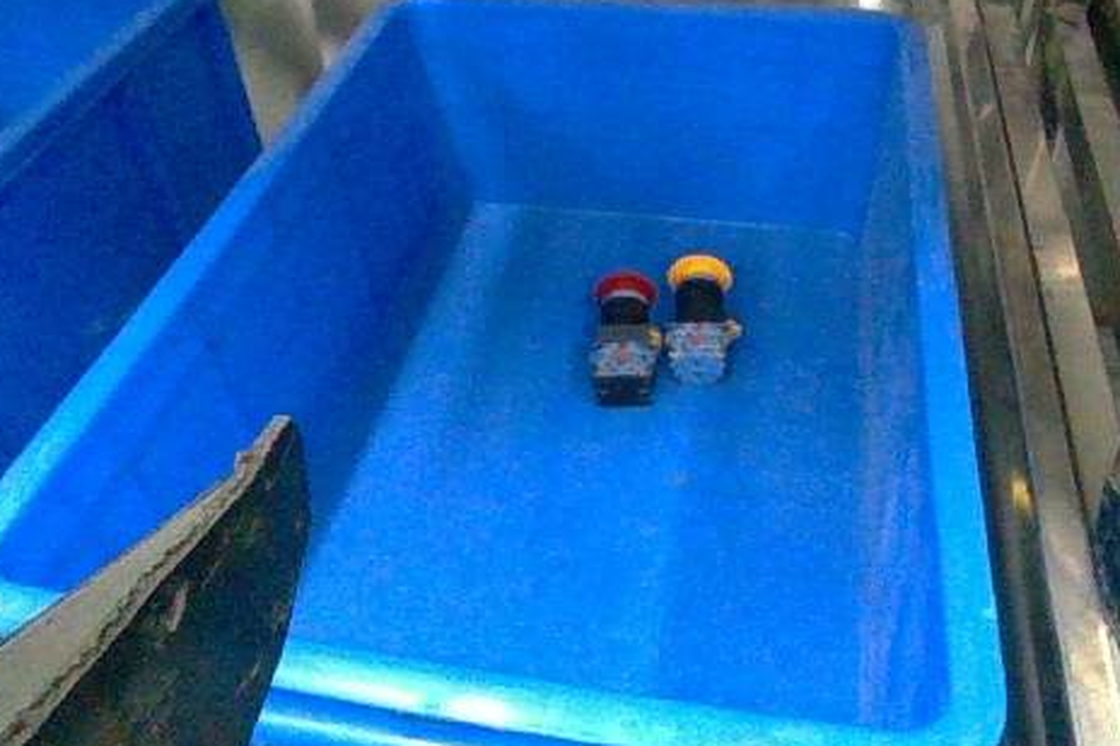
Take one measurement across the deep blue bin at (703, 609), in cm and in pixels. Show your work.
True size ≈ 32.7 cm
Edges: (75, 390), (971, 433)
Size in the image = sqrt((971 - 75)^2 + (433 - 390)^2) = 897 px
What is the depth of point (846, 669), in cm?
44.0
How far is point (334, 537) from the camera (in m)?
0.50
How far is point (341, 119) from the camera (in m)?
0.55
